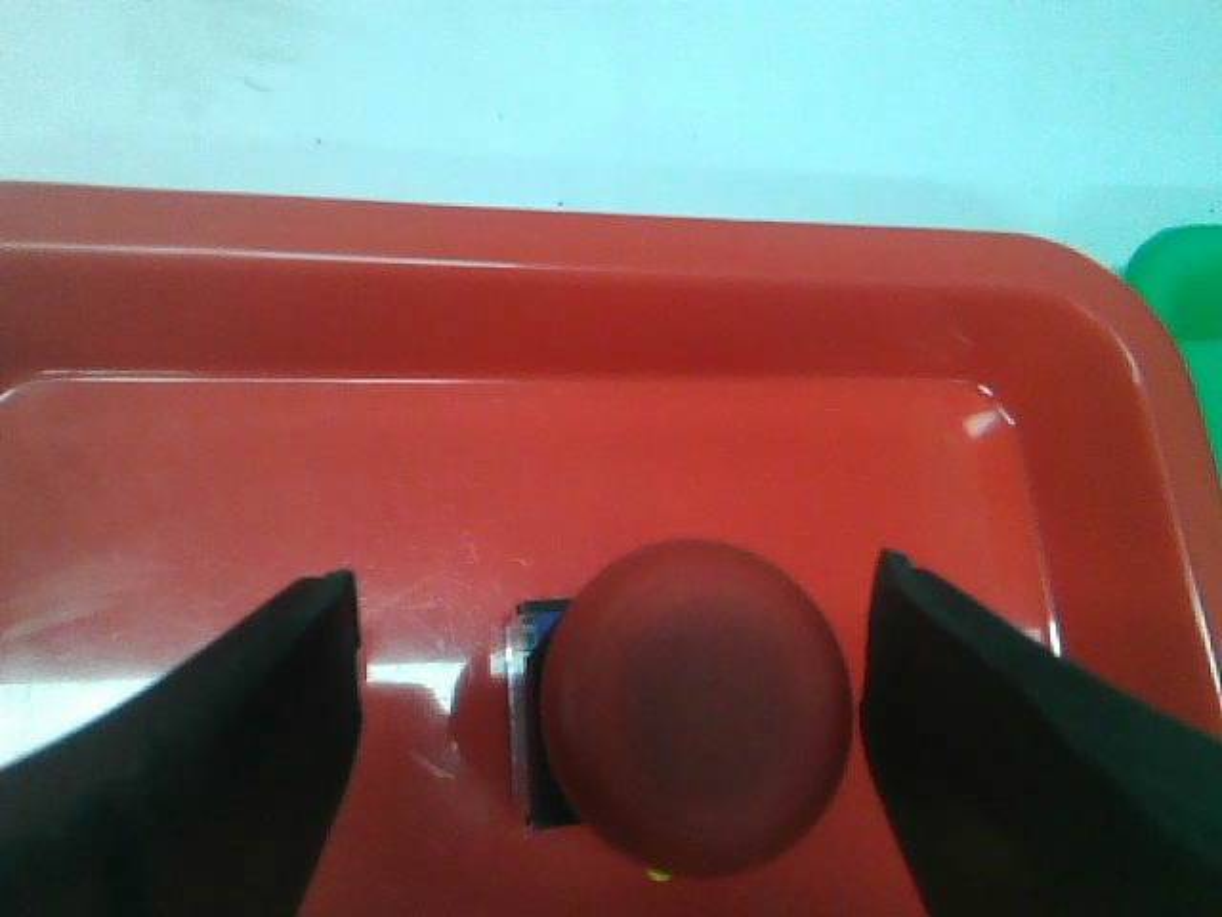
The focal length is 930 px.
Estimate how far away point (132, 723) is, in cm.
7.5
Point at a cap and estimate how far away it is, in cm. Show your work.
Position in the image: (695, 705)
Edges: (669, 542), (691, 875)
Span in pixels = √((691 − 669)² + (875 − 542)²) = 334 px
Real span ≈ 3.8 cm
Depth = focal length × real span / span in pixels = 930 × 3.8 / 334 = 10.6 cm
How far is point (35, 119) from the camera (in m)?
0.196
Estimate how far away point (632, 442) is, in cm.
20.1
